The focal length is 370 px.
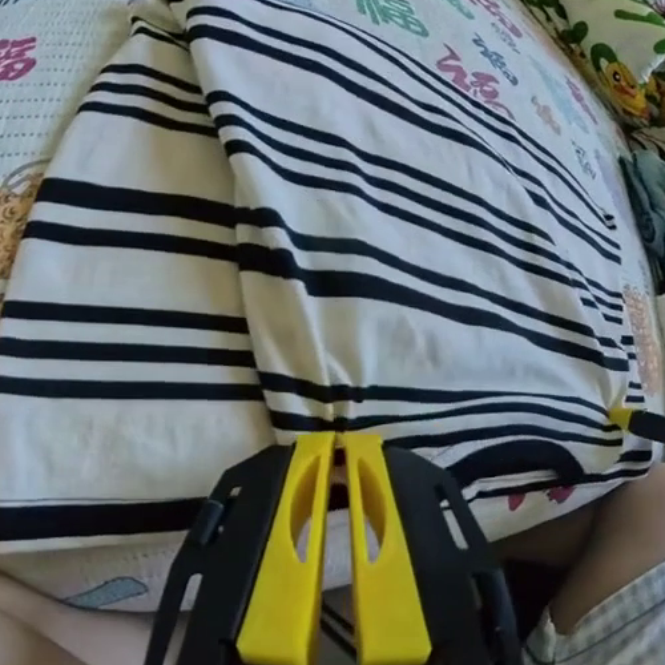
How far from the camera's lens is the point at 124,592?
157 millimetres

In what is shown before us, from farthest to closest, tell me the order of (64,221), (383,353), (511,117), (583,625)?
(511,117), (583,625), (383,353), (64,221)

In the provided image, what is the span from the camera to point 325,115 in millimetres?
257

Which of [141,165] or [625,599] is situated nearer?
[141,165]

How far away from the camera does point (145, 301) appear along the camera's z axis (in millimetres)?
188

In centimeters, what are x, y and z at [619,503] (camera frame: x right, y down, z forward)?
(45.1, 23.7, 43.2)

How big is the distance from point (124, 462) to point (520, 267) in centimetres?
35.5

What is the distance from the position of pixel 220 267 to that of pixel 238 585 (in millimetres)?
181

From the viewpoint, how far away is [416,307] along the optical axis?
251 mm

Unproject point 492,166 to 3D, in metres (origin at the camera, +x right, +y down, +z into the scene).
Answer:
(0.154, -0.171, 0.341)

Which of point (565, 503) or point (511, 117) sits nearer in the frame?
point (565, 503)

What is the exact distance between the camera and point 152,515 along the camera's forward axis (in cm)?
15.8

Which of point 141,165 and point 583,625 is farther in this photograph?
point 583,625

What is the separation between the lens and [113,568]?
0.153 m

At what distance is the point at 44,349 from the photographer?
0.156 metres

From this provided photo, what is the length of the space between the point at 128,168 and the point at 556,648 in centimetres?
62.5

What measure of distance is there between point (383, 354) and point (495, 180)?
0.767 ft

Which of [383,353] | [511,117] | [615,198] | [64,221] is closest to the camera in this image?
[64,221]

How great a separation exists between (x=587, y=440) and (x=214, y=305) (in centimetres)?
39.0

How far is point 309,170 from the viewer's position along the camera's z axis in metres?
0.237

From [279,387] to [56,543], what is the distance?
0.141m

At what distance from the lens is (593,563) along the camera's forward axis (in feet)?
1.263

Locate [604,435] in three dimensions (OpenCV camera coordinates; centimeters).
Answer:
(32.2, 10.3, 35.8)
